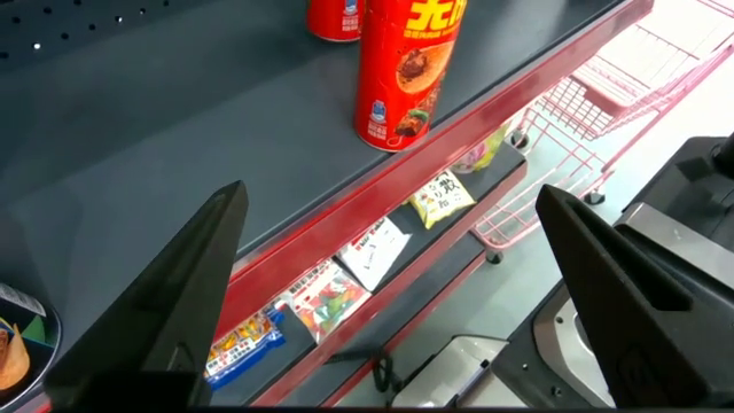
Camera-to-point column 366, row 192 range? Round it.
0.31 meters
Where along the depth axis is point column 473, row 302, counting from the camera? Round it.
1.25 meters
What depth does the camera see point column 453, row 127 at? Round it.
0.35 meters
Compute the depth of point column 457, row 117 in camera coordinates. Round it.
0.35 meters
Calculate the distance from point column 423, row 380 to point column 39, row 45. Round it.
0.90 meters
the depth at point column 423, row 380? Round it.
0.90 meters
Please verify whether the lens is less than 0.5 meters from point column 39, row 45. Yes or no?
yes
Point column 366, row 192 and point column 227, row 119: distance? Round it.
0.14 meters
